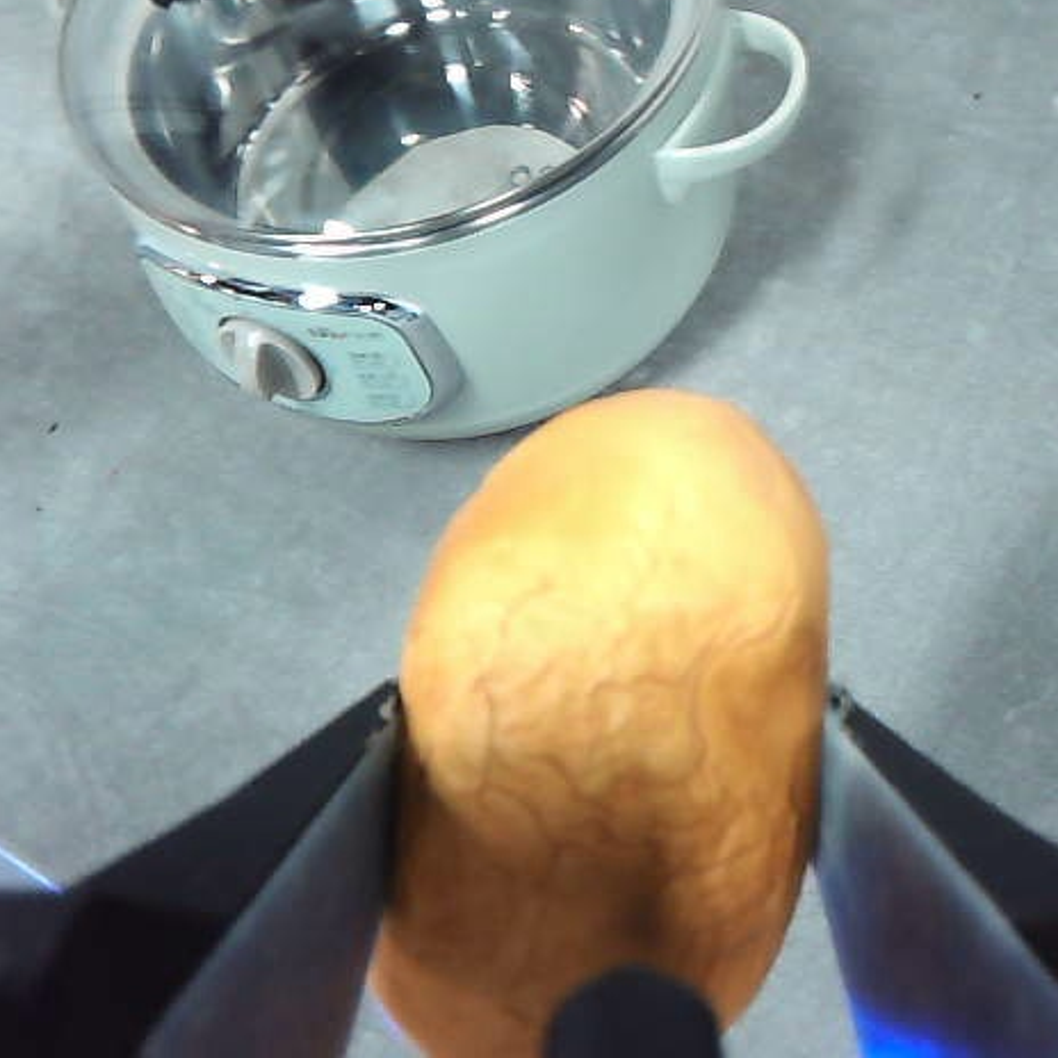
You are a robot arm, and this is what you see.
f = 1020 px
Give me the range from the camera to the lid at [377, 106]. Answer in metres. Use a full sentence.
The distance from the camera to the lid at [377, 106] is 0.464 metres.
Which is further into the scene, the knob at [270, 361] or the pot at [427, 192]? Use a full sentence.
In terms of distance to the camera, between the knob at [270, 361] and the pot at [427, 192] the larger belongs to the pot.
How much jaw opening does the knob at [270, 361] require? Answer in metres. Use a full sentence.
The breadth of the knob at [270, 361] is about 0.040 metres.
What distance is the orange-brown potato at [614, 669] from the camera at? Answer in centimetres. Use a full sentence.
In this image, the depth of the orange-brown potato at [614, 669] is roughly 10.3 centimetres.
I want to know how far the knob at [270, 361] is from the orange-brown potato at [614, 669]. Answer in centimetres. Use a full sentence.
Measured point to point, the knob at [270, 361] and the orange-brown potato at [614, 669] are 29.6 centimetres apart.
